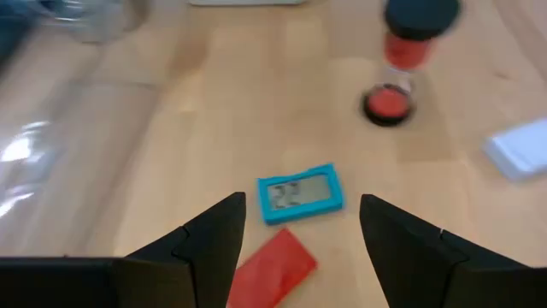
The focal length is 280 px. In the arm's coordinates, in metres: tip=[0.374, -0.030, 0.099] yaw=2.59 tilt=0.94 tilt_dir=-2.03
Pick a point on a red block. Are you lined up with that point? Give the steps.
Red block: at (273, 269)
Going straight down, the gripper lands at: (308, 259)
Gap right in the image: about -0.024 m
Gap up in the image: about -0.004 m
Image right, in the arm's axes = (cos(yaw), sin(yaw)) = (cos(2.59), sin(2.59)) = (-0.852, 0.524)
Image up, in the arm's axes = (-sin(yaw), cos(yaw)) = (-0.524, -0.852)
Move = gap right * image right + gap up * image up = -0.024 * (-0.852, 0.524) + (-0.004) * (-0.524, -0.852) = (0.023, -0.009) m
Goal = tip + move = (0.374, -0.030) + (0.023, -0.009) = (0.397, -0.039) m
Length of the move = sqrt(0.023^2 + (-0.009)^2) = 0.025 m
Lined up (within 0.02 m)? 0.025 >= 0.02, so no
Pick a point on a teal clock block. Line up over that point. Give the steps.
Teal clock block: at (300, 194)
Going straight down, the gripper lands at: (308, 259)
Gap right in the image: about -0.003 m
Gap up in the image: about 0.050 m
Image right, in the arm's axes = (cos(yaw), sin(yaw)) = (cos(2.59), sin(2.59)) = (-0.852, 0.524)
Image up, in the arm's axes = (-sin(yaw), cos(yaw)) = (-0.524, -0.852)
Move = gap right * image right + gap up * image up = -0.003 * (-0.852, 0.524) + 0.050 * (-0.524, -0.852) = (-0.024, -0.044) m
Goal = tip + move = (0.374, -0.030) + (-0.024, -0.044) = (0.350, -0.074) m
Length of the move = sqrt((-0.024)^2 + (-0.044)^2) = 0.050 m
Lined up already (within 0.02 m)? 0.050 >= 0.02, so no
